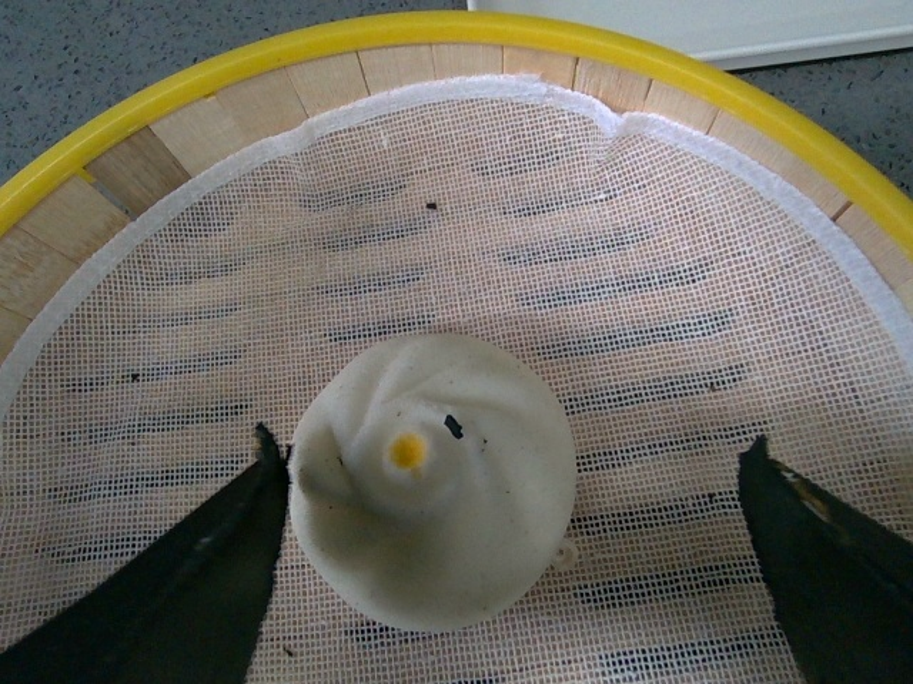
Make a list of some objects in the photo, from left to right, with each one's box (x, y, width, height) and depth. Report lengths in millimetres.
white mesh steamer cloth: [0, 77, 913, 606]; 137 mm
round bamboo steamer: [0, 11, 913, 348]; 128 mm

